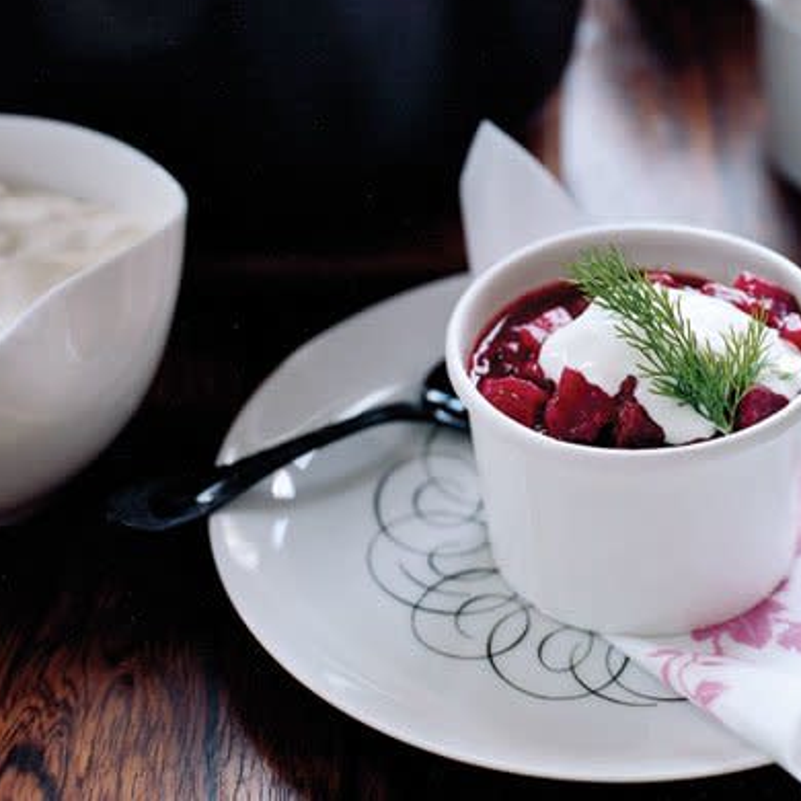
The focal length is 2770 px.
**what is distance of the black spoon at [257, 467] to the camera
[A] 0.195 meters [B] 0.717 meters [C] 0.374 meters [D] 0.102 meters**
B

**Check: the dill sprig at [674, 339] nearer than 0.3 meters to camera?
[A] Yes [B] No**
B

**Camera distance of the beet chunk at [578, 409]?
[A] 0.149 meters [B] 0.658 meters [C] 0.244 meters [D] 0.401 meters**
B

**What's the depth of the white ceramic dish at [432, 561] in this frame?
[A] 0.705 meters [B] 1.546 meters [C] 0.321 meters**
A

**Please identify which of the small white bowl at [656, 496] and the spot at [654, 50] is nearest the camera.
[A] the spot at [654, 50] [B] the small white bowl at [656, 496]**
B

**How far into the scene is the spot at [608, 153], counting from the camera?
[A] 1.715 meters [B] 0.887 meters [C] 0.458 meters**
B

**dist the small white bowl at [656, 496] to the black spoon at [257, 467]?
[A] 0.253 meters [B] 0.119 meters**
B

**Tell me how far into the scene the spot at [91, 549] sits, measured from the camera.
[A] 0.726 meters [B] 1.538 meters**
A

